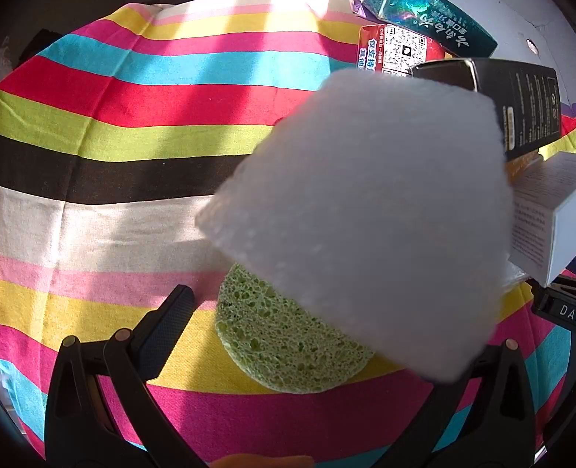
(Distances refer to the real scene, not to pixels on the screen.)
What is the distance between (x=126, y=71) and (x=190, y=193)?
0.651 feet

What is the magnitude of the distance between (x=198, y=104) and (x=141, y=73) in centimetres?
10.1

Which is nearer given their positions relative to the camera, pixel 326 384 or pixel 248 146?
pixel 326 384

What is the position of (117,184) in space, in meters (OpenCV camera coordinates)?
(-0.144, -0.040, 0.149)

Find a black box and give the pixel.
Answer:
[524, 106]

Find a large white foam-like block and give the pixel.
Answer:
[368,221]

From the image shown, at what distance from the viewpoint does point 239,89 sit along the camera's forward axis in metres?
0.20

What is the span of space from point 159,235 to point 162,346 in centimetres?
8.4

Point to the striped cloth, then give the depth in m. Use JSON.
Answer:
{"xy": [120, 139], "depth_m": 0.160}

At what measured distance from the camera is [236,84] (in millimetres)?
205

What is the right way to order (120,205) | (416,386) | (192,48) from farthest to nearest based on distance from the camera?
(192,48) → (120,205) → (416,386)

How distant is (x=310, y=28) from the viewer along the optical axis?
218 millimetres

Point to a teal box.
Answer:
(430, 17)

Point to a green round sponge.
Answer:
[283,342]

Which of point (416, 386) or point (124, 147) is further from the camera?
point (124, 147)

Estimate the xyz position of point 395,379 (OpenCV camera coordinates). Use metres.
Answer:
(0.054, 0.075, 0.089)

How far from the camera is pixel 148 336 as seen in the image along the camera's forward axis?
6.3 cm

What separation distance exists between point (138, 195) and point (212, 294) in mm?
103

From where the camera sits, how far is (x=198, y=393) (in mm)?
85

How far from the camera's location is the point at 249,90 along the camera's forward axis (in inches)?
8.14

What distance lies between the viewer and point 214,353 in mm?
97

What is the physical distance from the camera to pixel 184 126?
0.592 ft
